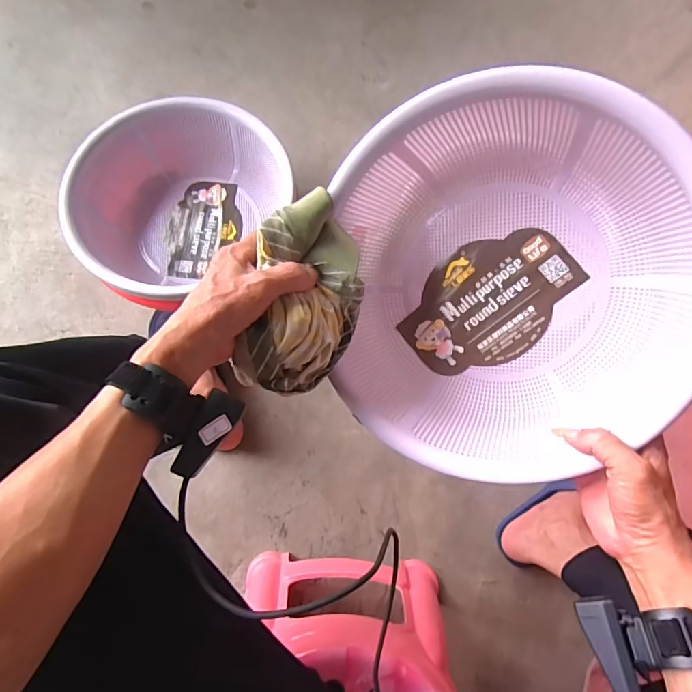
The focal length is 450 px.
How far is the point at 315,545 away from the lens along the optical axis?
724 mm

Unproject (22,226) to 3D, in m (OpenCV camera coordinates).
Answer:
(-0.588, -0.217, 0.812)

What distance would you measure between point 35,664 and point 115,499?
0.10 m

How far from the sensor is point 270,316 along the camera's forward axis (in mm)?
385

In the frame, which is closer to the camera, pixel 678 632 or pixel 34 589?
pixel 34 589

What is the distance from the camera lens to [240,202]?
31.33 inches

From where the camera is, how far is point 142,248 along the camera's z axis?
76.8 cm

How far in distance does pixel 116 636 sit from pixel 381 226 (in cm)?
44.6

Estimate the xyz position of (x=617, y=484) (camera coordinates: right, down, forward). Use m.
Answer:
(0.208, 0.106, 0.344)

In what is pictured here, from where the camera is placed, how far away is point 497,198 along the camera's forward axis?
1.583 feet

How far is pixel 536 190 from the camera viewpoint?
463 millimetres

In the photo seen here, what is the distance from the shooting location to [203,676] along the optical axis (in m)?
0.34

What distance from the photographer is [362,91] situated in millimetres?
890

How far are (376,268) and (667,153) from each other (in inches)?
11.39

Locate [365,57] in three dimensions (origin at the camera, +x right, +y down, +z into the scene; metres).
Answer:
(0.039, -0.583, 0.905)

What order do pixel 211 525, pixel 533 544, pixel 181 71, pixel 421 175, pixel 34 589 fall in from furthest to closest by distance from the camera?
pixel 181 71 → pixel 211 525 → pixel 533 544 → pixel 421 175 → pixel 34 589

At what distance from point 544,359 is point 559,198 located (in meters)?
0.17

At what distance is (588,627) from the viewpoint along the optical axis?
355 millimetres

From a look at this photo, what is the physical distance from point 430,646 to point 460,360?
0.33 m

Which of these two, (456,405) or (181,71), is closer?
(456,405)

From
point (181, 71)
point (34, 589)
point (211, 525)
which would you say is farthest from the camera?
point (181, 71)

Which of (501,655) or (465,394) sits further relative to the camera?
(501,655)

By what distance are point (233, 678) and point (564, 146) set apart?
55.1 centimetres
